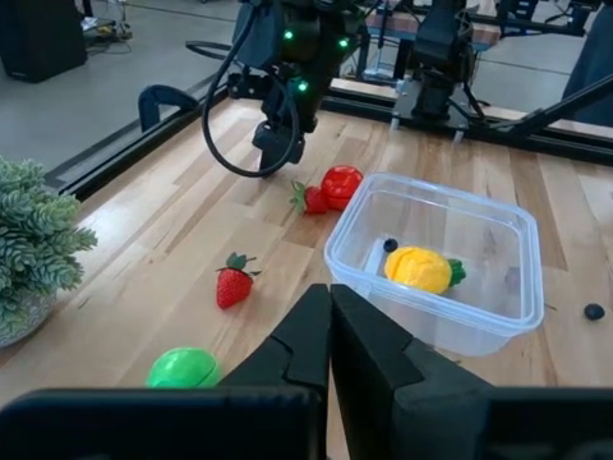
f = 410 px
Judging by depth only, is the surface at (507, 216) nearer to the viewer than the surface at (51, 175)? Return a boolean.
true
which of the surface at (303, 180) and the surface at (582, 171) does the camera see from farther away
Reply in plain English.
Probably the surface at (582, 171).
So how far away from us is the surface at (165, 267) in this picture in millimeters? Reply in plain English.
About 401 mm.
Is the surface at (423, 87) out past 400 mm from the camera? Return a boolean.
true
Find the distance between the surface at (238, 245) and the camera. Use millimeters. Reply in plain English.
It's 435 mm away.
